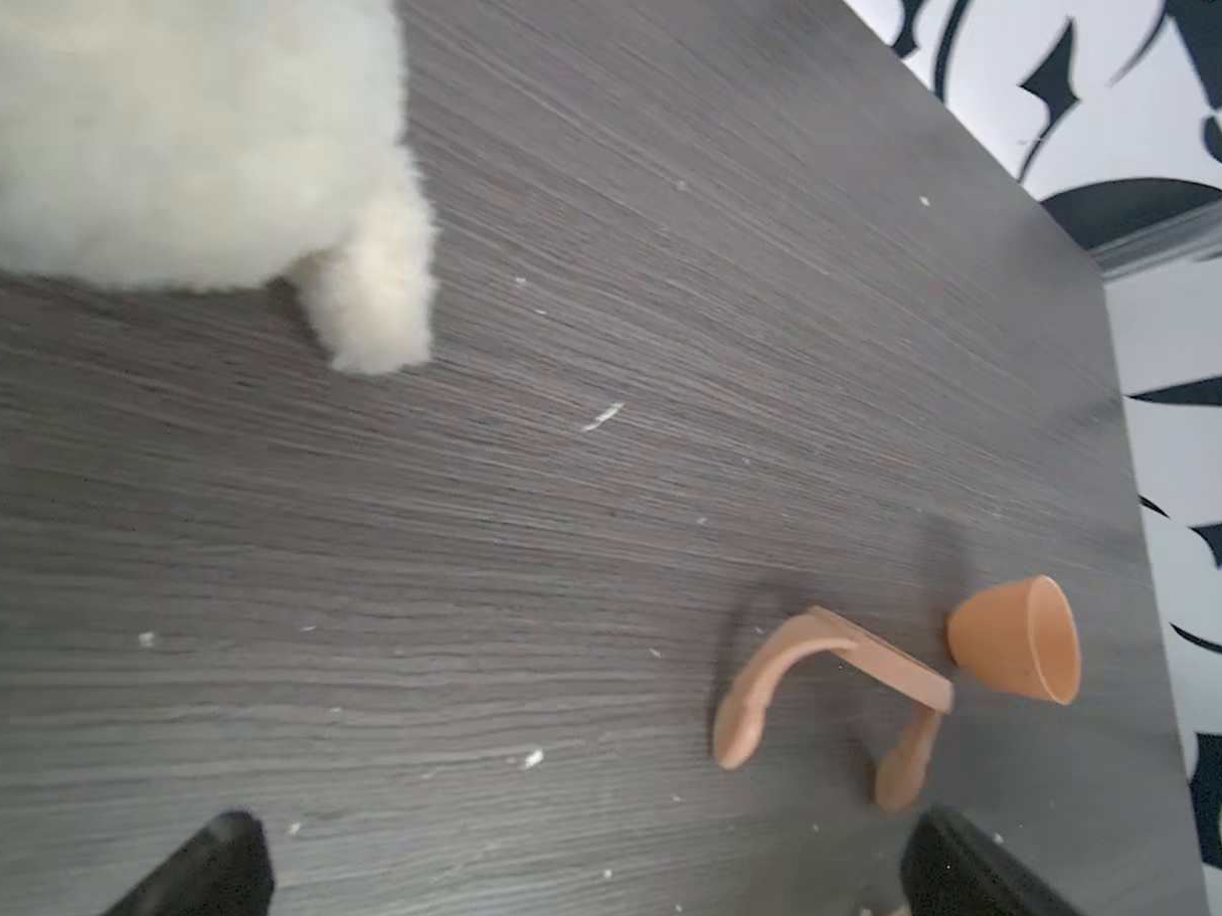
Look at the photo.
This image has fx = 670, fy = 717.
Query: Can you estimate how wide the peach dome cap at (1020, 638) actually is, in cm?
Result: About 6.5cm
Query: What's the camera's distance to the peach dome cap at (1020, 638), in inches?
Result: About 13.9in
